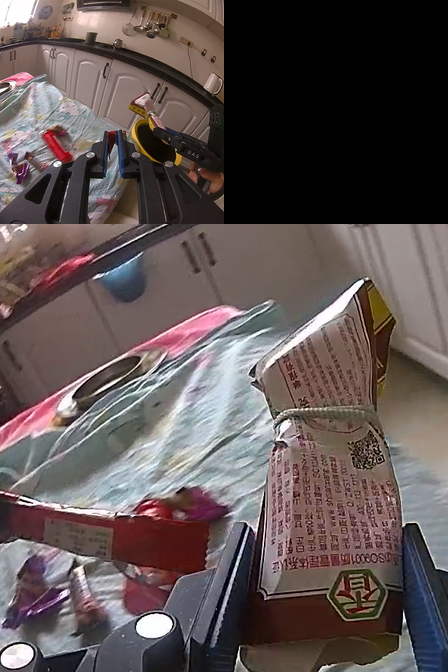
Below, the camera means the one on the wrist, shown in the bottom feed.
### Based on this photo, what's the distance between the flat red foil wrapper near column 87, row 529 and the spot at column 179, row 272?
155.8 cm

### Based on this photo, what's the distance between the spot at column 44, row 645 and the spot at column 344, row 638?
29.2 cm

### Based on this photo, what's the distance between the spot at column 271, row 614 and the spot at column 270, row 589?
0.6 cm

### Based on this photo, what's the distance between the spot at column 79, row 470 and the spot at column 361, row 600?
45.9 cm

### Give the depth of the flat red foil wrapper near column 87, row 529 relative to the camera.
15.8 cm

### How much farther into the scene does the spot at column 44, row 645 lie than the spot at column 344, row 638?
21.7 cm

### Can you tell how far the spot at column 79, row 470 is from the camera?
51.2 cm

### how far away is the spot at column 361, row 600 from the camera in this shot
9.6 cm

